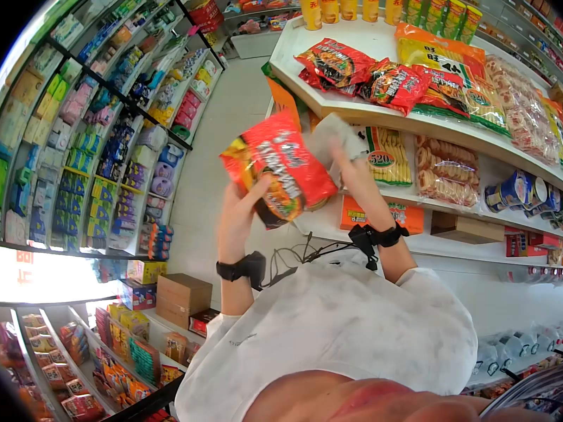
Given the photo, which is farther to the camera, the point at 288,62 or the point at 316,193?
the point at 288,62

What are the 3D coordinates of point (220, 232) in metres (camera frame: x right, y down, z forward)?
(-0.112, 0.040, 0.383)

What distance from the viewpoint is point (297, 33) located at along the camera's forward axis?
2.019 ft

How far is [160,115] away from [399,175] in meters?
1.93

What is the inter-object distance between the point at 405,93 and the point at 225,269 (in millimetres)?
555

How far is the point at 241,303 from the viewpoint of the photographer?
398 mm

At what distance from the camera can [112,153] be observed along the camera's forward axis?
1.17m

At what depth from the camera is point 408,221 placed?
0.83 meters

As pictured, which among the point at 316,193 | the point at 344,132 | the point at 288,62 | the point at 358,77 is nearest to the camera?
the point at 344,132

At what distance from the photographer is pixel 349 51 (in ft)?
1.39

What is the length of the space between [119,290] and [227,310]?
5.767 feet

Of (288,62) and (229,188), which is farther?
(288,62)

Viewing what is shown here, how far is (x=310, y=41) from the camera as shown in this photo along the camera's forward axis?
24.14 inches

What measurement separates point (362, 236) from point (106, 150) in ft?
5.59

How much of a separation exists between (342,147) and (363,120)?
1.677 feet

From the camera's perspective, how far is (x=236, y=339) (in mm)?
308

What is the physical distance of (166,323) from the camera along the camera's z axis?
141.8 centimetres

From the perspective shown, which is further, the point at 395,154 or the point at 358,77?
the point at 395,154

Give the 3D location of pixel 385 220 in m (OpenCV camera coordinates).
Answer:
(0.179, 0.016, 0.344)

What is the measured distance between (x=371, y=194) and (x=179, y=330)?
1707mm

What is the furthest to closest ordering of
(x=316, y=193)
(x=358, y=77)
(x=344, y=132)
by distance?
(x=358, y=77) → (x=316, y=193) → (x=344, y=132)

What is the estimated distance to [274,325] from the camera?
11.76 inches

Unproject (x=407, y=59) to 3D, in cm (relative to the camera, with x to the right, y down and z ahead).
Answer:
(37.2, -47.0, 45.1)
